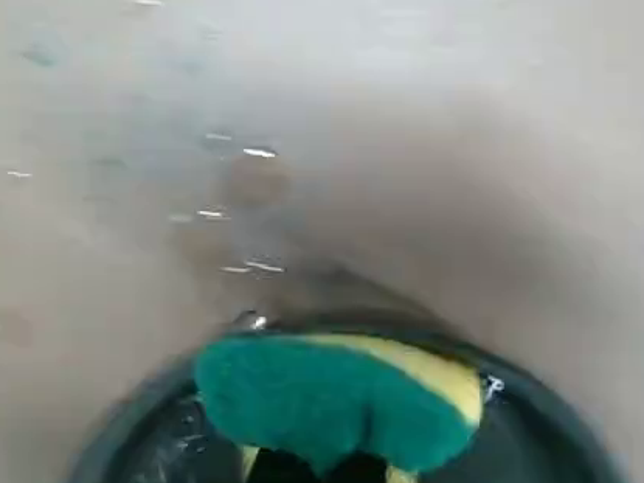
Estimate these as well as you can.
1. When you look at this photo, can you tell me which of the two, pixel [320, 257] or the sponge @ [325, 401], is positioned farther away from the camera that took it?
Pixel [320, 257]
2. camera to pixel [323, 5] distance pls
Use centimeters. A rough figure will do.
15 cm
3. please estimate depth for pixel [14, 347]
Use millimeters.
181 mm
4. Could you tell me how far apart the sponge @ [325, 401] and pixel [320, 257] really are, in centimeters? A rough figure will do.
4 cm
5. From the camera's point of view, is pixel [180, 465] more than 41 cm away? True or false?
False
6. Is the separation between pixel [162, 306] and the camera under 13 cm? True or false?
False
